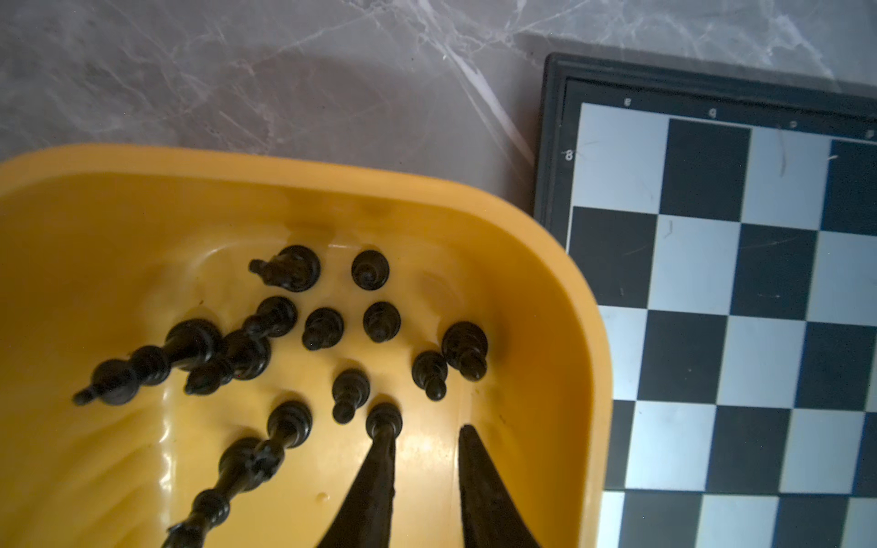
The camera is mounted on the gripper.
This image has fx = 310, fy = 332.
Is the yellow tray at 473,199 inside 1.5 inches of the manipulator's finger tips? (Y/N)
Answer: N
